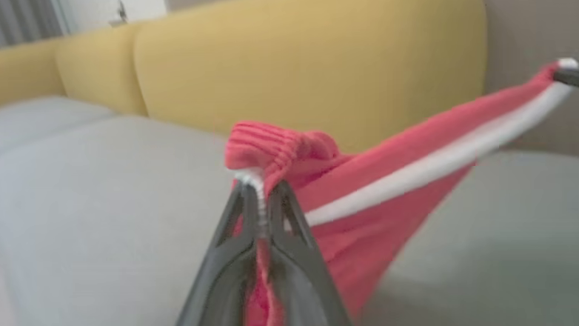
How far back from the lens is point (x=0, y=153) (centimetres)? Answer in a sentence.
From the viewpoint of this photo, point (x=0, y=153) is 110.3 centimetres away.
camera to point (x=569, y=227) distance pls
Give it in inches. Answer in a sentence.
Point (x=569, y=227) has a depth from the camera of 16.0 inches.
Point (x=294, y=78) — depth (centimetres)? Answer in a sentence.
The distance between the lens and point (x=294, y=78) is 76.8 centimetres.
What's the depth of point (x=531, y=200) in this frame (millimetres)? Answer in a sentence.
Along the camera's viewing axis, point (x=531, y=200) is 470 millimetres out.
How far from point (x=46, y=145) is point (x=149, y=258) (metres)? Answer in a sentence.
Measured point to point, point (x=149, y=258) and point (x=46, y=145) are 0.819 metres apart.
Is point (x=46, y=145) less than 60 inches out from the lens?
yes
